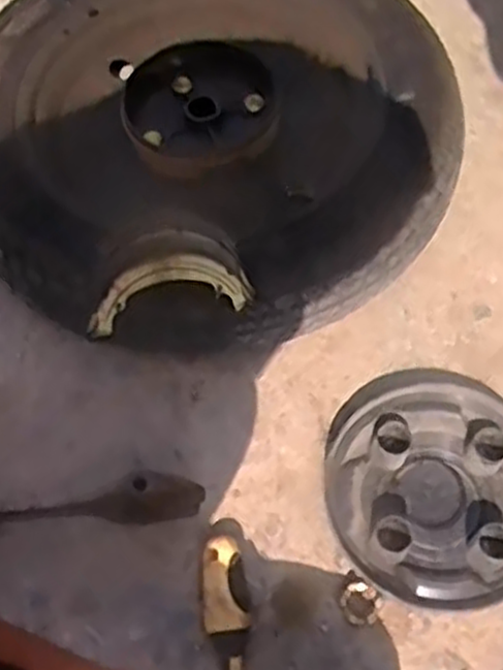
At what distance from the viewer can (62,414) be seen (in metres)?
0.667

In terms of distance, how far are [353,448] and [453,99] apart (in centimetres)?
31.5

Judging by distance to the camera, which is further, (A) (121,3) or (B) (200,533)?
(A) (121,3)

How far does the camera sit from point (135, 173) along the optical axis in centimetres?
70.6

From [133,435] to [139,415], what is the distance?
1.6 centimetres

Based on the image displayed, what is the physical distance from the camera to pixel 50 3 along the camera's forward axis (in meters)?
0.765

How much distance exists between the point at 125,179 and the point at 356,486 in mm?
323

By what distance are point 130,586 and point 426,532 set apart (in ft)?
0.715

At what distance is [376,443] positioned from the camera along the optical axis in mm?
602

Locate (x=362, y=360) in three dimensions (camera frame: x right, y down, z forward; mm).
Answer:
(90, 21, 663)

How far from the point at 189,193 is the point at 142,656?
1.205 feet

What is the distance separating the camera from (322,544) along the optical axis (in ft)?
1.945

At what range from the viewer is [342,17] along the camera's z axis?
77.9 cm

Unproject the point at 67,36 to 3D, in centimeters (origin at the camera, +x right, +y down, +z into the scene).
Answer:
(-16.8, -27.3, 76.4)

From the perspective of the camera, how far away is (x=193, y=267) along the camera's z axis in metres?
0.578

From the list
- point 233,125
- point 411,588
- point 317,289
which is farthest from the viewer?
point 233,125

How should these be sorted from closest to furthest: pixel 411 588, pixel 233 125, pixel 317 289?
1. pixel 411 588
2. pixel 317 289
3. pixel 233 125

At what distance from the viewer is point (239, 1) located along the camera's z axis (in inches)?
31.79

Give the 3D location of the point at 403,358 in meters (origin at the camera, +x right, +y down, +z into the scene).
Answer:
(0.124, 0.020, 0.664)

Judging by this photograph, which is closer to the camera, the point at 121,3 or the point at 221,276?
the point at 221,276

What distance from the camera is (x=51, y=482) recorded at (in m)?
0.650

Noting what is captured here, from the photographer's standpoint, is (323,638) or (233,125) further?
(233,125)

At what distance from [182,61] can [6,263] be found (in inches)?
10.56
